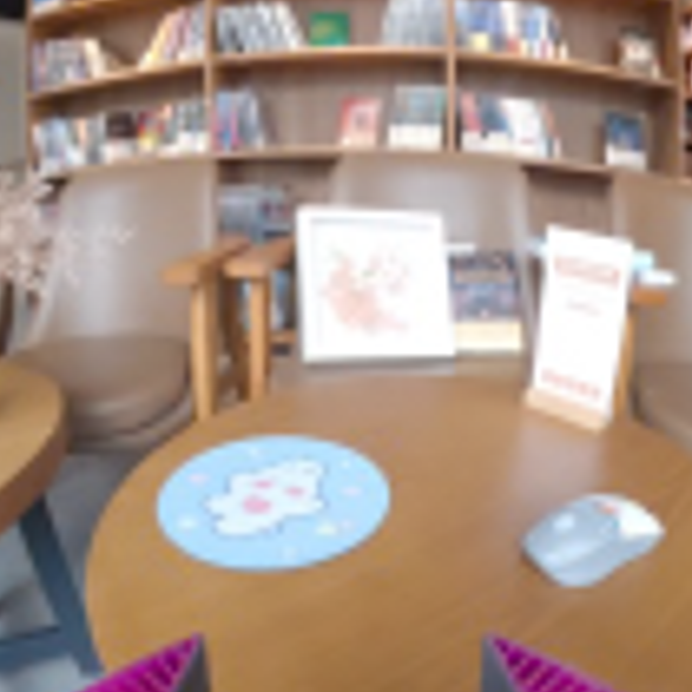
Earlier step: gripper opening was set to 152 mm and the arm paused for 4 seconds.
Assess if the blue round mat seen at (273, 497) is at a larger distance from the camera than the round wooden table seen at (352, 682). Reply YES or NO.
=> YES
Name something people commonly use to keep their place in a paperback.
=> A bookmark
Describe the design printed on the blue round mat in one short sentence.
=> It shows a white cartoon character with pink details, surrounded by small pale marks.
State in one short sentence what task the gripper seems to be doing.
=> It seems to be about to pick up the computer mouse and place it on the round mat.
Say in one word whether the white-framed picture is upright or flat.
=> Upright
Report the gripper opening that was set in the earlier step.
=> 152 mm
